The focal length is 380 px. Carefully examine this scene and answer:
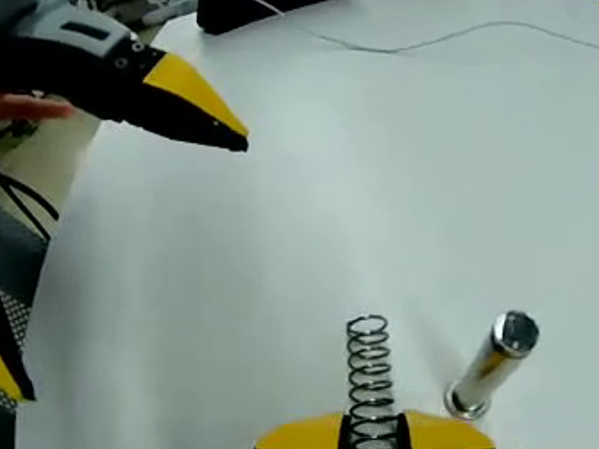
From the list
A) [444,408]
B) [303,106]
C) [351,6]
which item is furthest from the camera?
[351,6]

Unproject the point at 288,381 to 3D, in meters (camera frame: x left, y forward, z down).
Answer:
(0.006, 0.133, 0.059)

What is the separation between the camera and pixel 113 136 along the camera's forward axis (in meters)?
0.292

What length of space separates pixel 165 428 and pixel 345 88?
0.835ft

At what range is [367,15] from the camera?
41.9cm

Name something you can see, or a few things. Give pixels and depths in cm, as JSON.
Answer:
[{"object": "pin", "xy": [494, 364], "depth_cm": 7.9}, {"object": "spring", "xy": [371, 374], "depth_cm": 12.9}]

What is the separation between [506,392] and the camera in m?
0.113

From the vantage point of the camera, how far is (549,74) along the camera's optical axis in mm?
272

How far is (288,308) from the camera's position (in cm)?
15.5

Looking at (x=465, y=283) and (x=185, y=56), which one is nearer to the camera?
(x=465, y=283)

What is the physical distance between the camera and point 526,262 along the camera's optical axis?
0.148 meters

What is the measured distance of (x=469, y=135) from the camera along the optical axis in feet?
0.717

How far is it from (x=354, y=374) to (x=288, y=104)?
8.07 inches

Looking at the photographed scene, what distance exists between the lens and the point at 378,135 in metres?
0.229

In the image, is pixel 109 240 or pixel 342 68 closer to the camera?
pixel 109 240

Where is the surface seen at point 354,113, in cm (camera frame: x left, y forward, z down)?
(-3.6, 25.1, -7.7)

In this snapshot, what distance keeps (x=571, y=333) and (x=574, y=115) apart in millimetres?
194

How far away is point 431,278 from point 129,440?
147mm
